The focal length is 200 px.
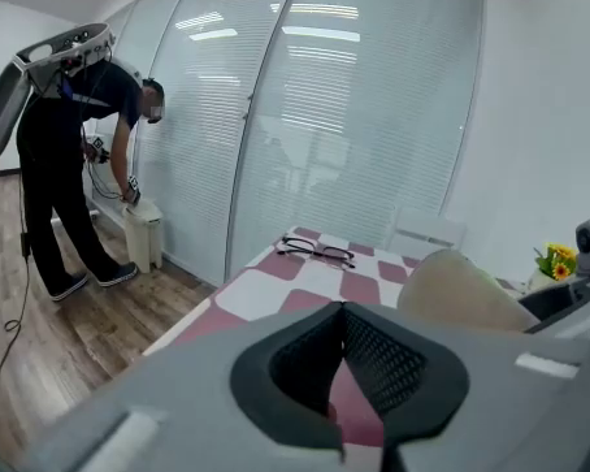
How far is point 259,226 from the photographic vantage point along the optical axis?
1.104 metres

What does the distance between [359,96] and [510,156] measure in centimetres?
77.9

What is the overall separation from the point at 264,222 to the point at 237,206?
7.63 inches

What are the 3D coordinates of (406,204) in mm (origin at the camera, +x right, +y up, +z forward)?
(500, 135, 785)

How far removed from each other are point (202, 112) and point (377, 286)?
1301 mm

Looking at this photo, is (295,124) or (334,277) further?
(295,124)

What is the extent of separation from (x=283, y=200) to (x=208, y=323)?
850 millimetres

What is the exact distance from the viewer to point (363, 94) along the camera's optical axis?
27.93 inches

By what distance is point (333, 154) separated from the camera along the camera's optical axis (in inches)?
33.22

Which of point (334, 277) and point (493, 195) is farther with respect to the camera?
point (493, 195)

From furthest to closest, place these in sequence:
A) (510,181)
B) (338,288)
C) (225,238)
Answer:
(225,238)
(510,181)
(338,288)

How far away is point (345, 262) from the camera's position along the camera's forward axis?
1.197 feet

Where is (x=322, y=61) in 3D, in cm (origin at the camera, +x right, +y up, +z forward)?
(9.3, 83.2, 72.3)

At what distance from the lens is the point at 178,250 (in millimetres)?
1423

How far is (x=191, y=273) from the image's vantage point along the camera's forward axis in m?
1.433

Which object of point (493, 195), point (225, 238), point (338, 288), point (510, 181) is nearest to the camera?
point (338, 288)

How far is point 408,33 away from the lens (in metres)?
0.524

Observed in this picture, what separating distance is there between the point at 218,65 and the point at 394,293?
1400 millimetres

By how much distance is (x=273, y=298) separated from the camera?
9.84 inches

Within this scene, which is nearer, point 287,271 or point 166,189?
point 287,271

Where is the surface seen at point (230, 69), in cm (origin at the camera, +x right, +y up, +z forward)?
(-41.7, 91.4, 89.2)

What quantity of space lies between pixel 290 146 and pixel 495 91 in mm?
1052

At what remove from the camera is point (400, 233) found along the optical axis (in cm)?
77.4
